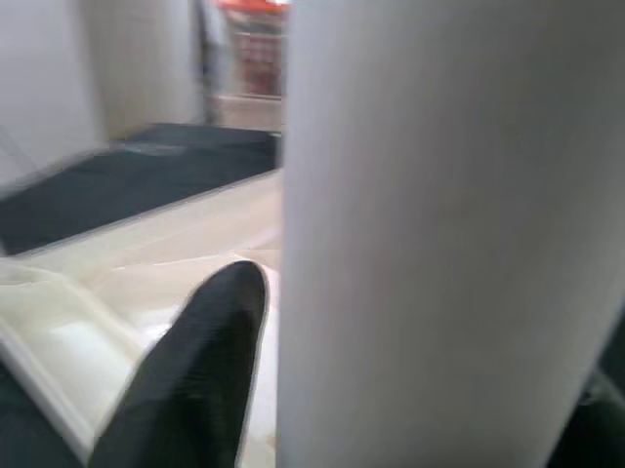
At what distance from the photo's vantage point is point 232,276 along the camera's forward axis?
0.087 m

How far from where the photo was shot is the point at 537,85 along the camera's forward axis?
0.041 meters

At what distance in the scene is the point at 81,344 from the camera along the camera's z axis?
0.256 meters

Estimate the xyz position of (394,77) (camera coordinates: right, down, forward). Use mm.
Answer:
(9, -17, 43)

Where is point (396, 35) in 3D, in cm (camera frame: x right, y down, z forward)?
(0.9, -2.1, 4.2)

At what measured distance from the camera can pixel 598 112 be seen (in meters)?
0.043

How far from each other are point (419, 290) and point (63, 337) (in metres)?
0.282

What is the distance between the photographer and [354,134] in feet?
0.160

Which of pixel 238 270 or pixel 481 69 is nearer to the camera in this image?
pixel 481 69

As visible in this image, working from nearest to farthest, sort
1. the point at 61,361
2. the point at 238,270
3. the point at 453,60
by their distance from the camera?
the point at 453,60, the point at 238,270, the point at 61,361

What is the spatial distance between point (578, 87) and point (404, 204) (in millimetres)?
22

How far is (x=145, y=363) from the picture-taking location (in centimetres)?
6.2

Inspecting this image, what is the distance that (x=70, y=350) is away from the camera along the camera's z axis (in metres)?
0.251

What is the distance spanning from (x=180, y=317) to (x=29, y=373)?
0.749 feet

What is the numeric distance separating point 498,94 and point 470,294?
25 millimetres

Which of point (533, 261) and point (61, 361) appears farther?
point (61, 361)

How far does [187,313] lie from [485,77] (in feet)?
0.199

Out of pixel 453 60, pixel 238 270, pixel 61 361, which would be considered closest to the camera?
pixel 453 60

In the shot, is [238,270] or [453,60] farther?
[238,270]

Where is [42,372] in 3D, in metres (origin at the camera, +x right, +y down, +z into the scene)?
(-0.163, 0.085, 0.235)

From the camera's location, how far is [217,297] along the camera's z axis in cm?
7.7

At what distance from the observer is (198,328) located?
6.7cm
